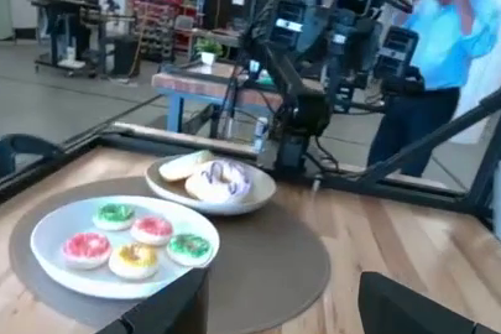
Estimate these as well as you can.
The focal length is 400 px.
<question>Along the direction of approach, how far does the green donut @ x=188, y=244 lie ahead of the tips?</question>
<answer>333mm.</answer>
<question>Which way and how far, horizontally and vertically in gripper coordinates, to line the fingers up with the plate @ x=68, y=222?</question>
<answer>235mm to the left, then 107mm down.</answer>
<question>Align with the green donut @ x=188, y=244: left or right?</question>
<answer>Left.</answer>
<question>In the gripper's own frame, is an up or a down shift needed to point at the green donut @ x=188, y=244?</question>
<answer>Down.</answer>
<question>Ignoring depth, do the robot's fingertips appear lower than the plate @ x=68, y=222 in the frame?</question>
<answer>Yes.</answer>
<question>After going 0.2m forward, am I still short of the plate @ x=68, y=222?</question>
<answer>Yes.</answer>
